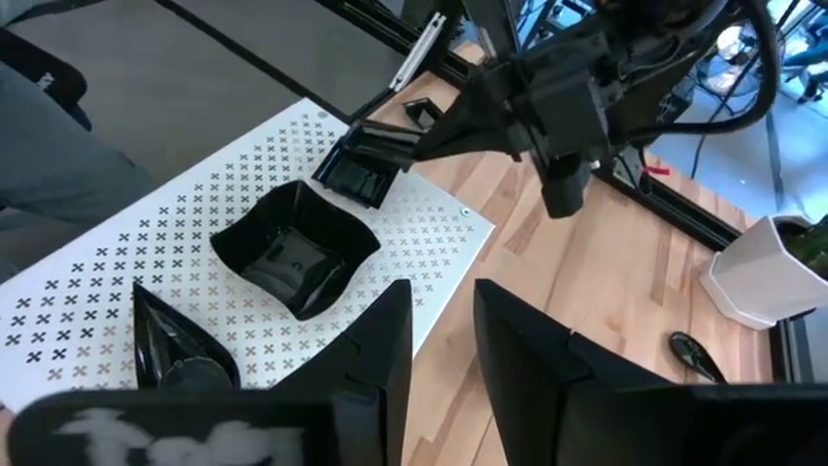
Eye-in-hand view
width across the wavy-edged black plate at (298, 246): 83 millimeters
